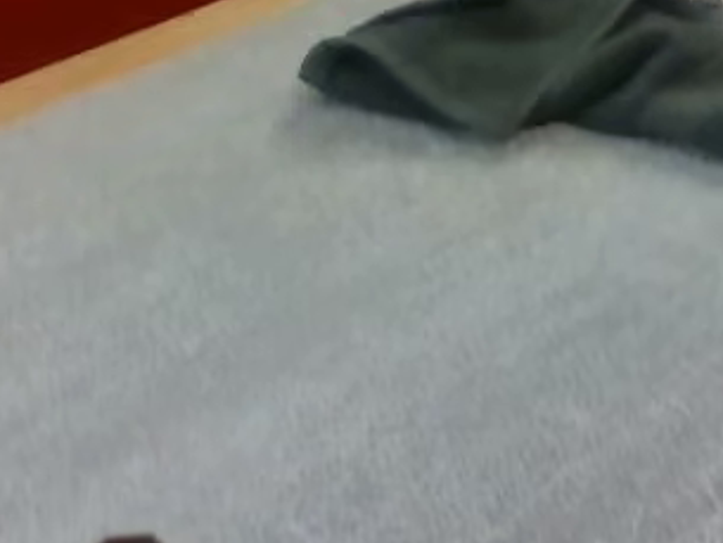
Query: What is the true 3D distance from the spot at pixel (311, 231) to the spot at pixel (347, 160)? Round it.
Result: The straight-line distance between the spot at pixel (311, 231) and the spot at pixel (347, 160) is 2 in.
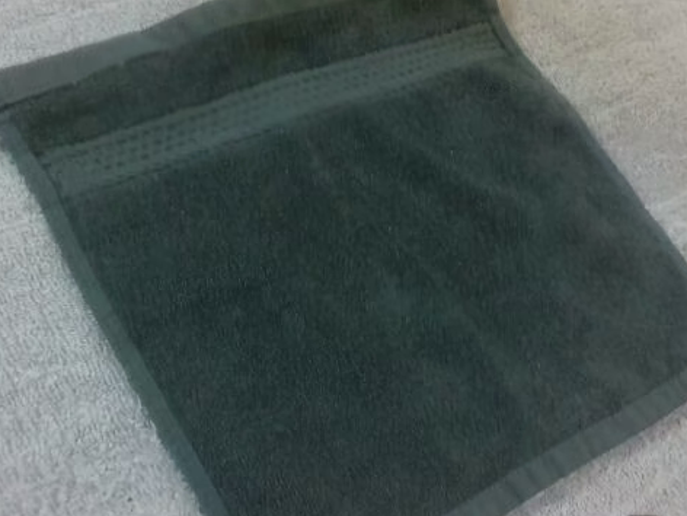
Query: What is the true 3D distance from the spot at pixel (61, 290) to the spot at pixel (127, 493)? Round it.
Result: The straight-line distance between the spot at pixel (61, 290) and the spot at pixel (127, 493) is 4 in.
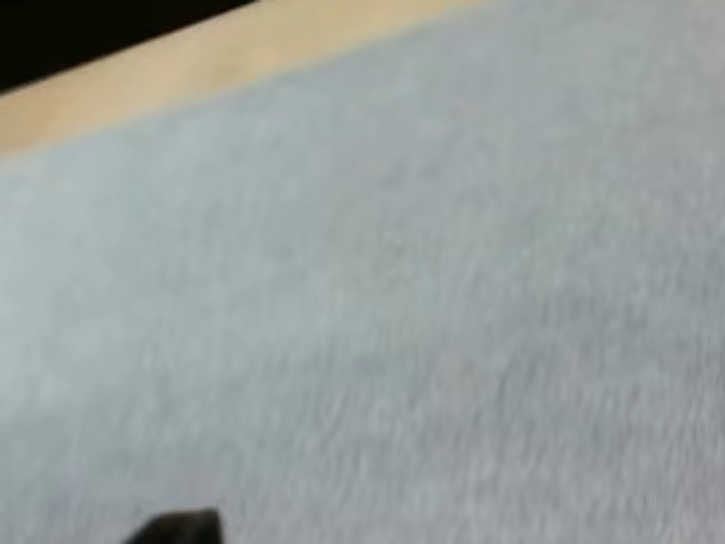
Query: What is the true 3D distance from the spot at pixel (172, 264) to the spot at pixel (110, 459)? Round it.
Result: The straight-line distance between the spot at pixel (172, 264) and the spot at pixel (110, 459) is 3 in.
